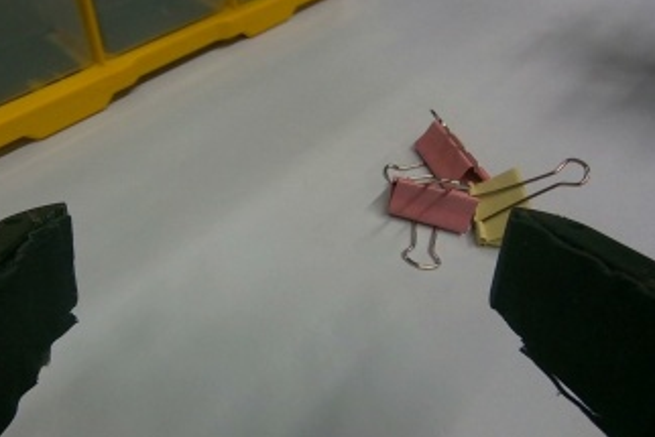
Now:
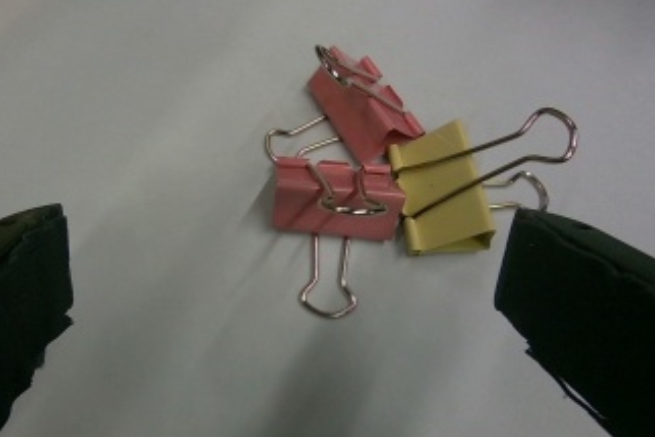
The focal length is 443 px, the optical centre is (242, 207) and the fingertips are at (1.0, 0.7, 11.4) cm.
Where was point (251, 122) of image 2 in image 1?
[374, 159]
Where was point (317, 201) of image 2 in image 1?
[419, 196]
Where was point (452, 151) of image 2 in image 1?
[510, 183]
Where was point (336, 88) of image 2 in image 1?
[436, 143]
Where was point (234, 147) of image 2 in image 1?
[363, 170]
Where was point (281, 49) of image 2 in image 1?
[397, 124]
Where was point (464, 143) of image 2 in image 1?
[518, 179]
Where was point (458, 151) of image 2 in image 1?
[514, 183]
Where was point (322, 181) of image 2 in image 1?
[423, 186]
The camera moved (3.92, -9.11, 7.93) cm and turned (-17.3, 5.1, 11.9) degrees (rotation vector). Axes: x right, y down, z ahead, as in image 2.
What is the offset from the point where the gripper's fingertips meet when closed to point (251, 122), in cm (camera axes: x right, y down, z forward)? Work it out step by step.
In image 1: (374, 159)
Lens distortion: small
Without the rotation = (374, 159) rotated by (17.3, -5.1, -11.9) degrees = (314, -7)
Shift in y = -7 − 122 = -129 px
Pixels from centre = -7 − 207 = -214 px
Depth = (focal length × move down − pixels from centre × move ahead) ÷ shift = (443 × (-9.11) − (-214) × 7.93) ÷ (-129) = (-4035.73 − (-1697.02)) ÷ (-129) = -2338.71 ÷ (-129) = 18.1 cm
Right of the camera = (x − centre x) × depth ÷ focal length = (251 − 242) × 18.1 ÷ 443 = 0.4 cm
Down from the camera = (y − centre y) × depth ÷ focal length = (122 − 207) × 18.1 ÷ 443 = -3.5 cm
From the fingertips = (right, down, depth) − fingertips = (0.4, -3.5, 18.1) − (1.0, 0.7, 11.4) = (-0.6, -4.2, 6.7) cm
Between the fingers? no
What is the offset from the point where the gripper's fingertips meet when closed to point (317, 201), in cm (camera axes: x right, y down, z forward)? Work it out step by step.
In image 1: (419, 196)
Lens distortion: small
Without the rotation = (419, 196) rotated by (17.3, -5.1, -11.9) degrees = (364, 26)
Shift in y = 26 − 201 = -175 px
Pixels from centre = 26 − 207 = -181 px
Depth = (focal length × move down − pixels from centre × move ahead) ÷ shift = (443 × (-9.11) − (-181) × 7.93) ÷ (-175) = (-4035.73 − (-1435.33)) ÷ (-175) = -2600.4 ÷ (-175) = 14.9 cm
Right of the camera = (x − centre x) × depth ÷ focal length = (317 − 242) × 14.9 ÷ 443 = 2.5 cm
Down from the camera = (y − centre y) × depth ÷ focal length = (201 − 207) × 14.9 ÷ 443 = -0.2 cm
From the fingertips = (right, down, depth) − fingertips = (2.5, -0.2, 14.9) − (1.0, 0.7, 11.4) = (1.5, -0.9, 3.5) cm
Between the fingers? no
